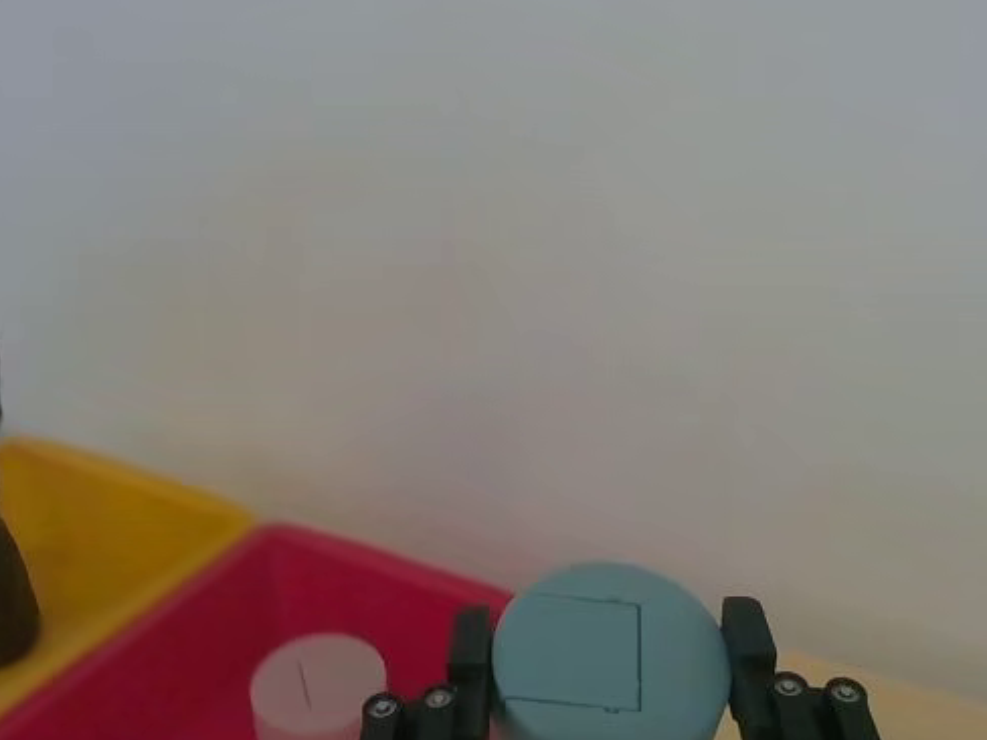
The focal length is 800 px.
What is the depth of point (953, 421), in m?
0.346
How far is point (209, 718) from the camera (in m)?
0.378
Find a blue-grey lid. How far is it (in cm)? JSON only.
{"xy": [607, 654], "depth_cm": 15.9}
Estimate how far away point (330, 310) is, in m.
0.426
